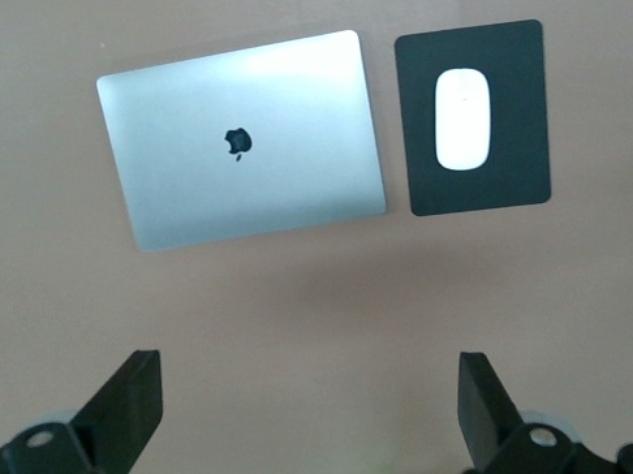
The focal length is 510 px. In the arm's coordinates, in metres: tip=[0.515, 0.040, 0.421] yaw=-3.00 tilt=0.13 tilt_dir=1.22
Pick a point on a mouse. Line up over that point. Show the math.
Mouse: at (464, 120)
Going straight down, the gripper lands at: (356, 154)
Gap right in the image: about 0.122 m
Gap up in the image: about 0.035 m
Image right, in the arm's axes = (cos(yaw), sin(yaw)) = (cos(-3.00), sin(-3.00)) = (-0.990, -0.141)
Image up, in the arm's axes = (-sin(yaw), cos(yaw)) = (0.141, -0.990)
Move = gap right * image right + gap up * image up = 0.122 * (-0.990, -0.141) + 0.035 * (0.141, -0.990) = (-0.116, -0.052) m
Target = tip + move = (0.515, 0.040) + (-0.116, -0.052) = (0.399, -0.012) m
Distance to move = sqrt((-0.116)^2 + (-0.052)^2) = 0.127 m
Lined up already (within 0.02 m)? 0.127 >= 0.02, so no
